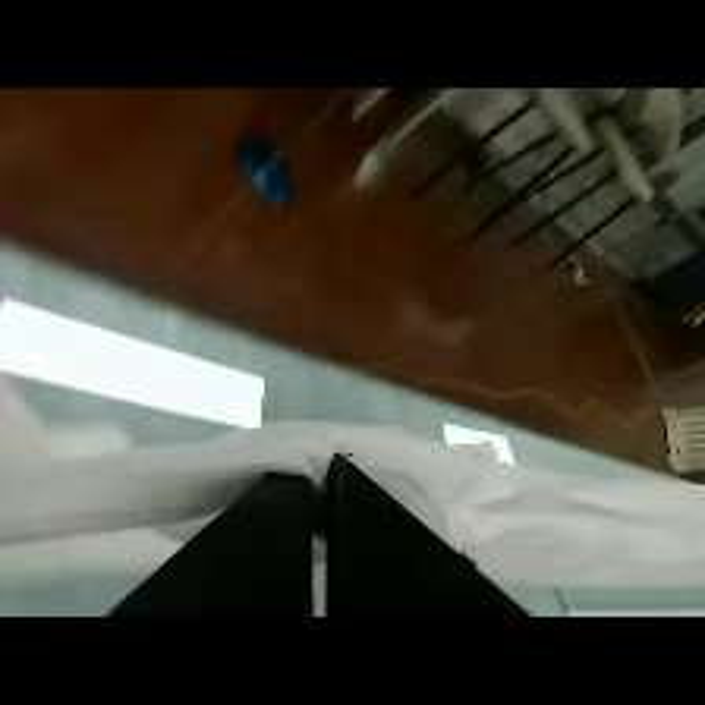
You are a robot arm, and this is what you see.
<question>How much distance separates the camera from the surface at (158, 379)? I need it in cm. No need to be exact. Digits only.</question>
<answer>65</answer>
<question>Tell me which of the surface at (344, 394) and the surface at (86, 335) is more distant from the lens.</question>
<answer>surface at (344, 394)</answer>
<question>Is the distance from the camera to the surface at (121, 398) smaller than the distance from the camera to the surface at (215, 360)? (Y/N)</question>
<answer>Y</answer>
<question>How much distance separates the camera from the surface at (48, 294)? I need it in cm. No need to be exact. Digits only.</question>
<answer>60</answer>
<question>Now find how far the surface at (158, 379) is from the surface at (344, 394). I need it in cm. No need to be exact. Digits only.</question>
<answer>25</answer>
